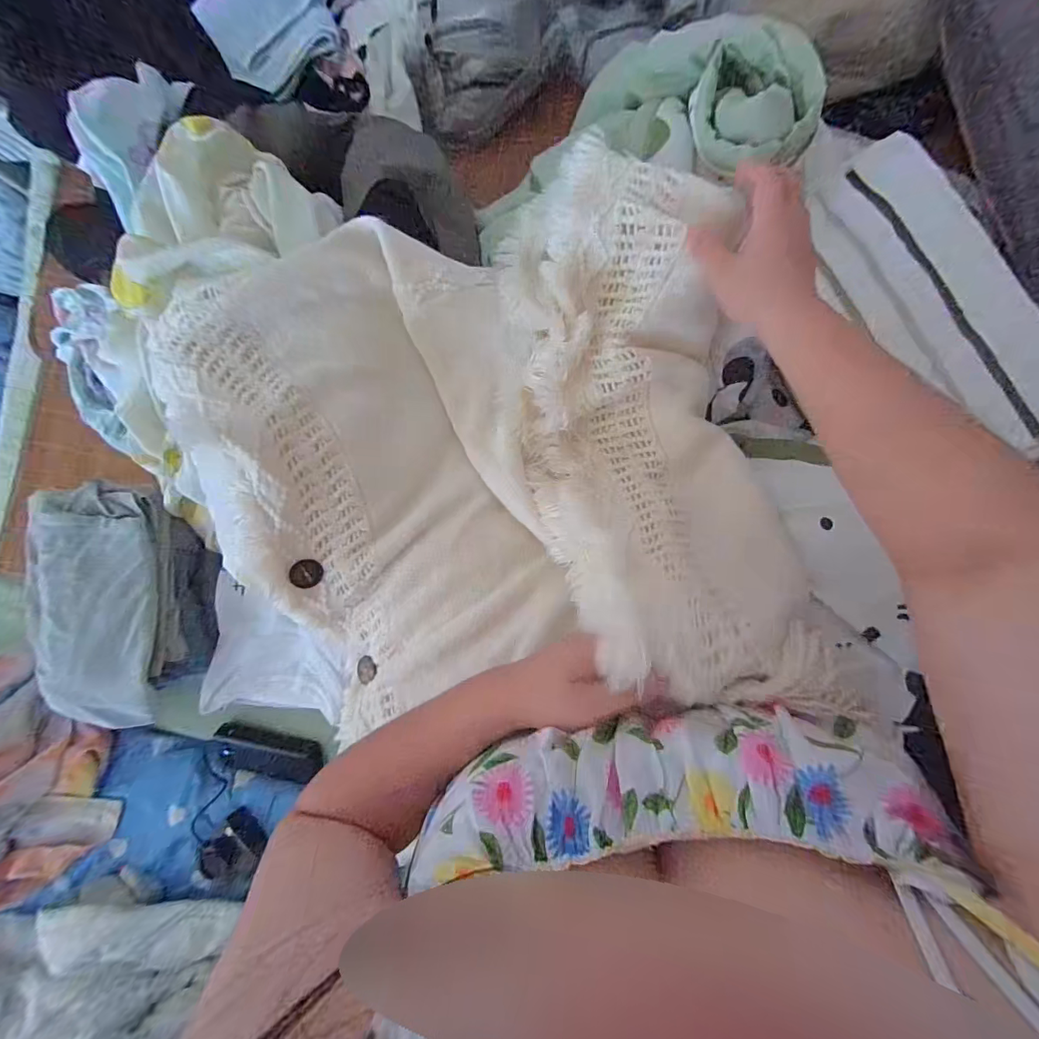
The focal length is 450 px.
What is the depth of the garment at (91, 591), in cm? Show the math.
Edges: (93, 482), (93, 726)
Real size ≈ 31.0 cm
Size in pixels = 726 − 482 = 244 px
Depth = focal length × real size / size in pixels = 450 × 31.0 / 244 = 57.2 cm
